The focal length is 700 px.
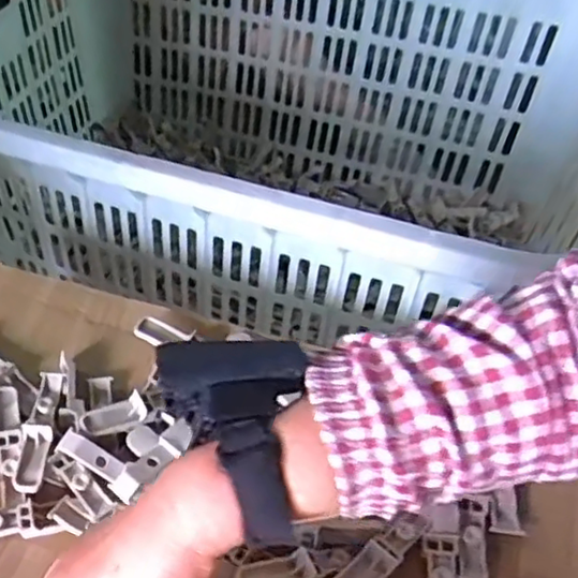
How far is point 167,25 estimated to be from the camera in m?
1.114

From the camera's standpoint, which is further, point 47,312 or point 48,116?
point 48,116

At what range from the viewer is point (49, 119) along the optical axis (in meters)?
1.086

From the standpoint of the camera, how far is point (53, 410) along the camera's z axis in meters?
0.484

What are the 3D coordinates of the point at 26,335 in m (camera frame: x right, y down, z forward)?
(-0.215, 0.036, 0.550)

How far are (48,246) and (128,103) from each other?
506 mm

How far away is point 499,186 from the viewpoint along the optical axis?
1101 mm

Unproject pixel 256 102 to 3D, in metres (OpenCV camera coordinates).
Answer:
(-0.058, -0.279, 1.145)

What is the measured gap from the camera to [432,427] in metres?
0.310

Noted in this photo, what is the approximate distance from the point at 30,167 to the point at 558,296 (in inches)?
20.03

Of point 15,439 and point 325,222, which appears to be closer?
point 15,439

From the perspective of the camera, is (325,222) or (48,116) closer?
(325,222)

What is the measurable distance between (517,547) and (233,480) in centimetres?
24.2

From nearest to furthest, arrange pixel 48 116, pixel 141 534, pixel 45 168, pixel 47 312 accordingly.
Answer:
pixel 141 534 → pixel 47 312 → pixel 45 168 → pixel 48 116

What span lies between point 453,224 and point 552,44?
9.81 inches

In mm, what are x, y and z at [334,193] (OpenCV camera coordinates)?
(61, -141, 1158)

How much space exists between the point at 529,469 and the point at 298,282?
37.1 cm

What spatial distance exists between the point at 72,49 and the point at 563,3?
651 millimetres

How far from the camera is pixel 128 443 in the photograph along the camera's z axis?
480mm

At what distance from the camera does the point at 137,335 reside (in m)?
0.538

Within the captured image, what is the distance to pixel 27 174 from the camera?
685 mm

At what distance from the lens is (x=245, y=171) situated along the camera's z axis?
1.180m

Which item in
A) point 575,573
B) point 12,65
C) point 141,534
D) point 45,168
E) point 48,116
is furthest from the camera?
point 48,116
